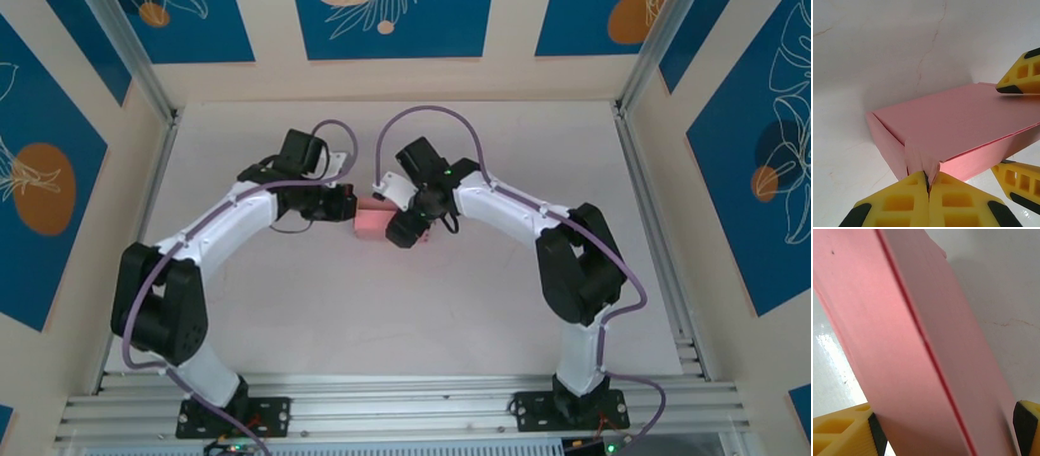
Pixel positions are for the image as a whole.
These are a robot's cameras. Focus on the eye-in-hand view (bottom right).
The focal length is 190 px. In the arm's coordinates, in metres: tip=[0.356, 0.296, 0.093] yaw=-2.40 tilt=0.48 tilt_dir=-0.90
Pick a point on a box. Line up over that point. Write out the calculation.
Box: pixel (918, 347)
Going straight down, the gripper lands at: (953, 409)
Gap right in the picture ≈ -0.013 m
Gap up in the picture ≈ 0.032 m
Picture right, in the arm's axes = (cos(yaw), sin(yaw)) = (cos(-2.40), sin(-2.40)) = (-0.737, -0.675)
Picture up, in the arm's axes = (-sin(yaw), cos(yaw)) = (0.675, -0.737)
Move = gap right × picture right + gap up × picture up = -0.013 × (-0.737, -0.675) + 0.032 × (0.675, -0.737) = (0.031, -0.015) m
New position = tip + move = (0.356, 0.296) + (0.031, -0.015) = (0.387, 0.281) m
Length of the move = √(0.031² + (-0.015)²) = 0.034 m
Already lined up (within 0.02 m)? 0.034 ≥ 0.02, so no
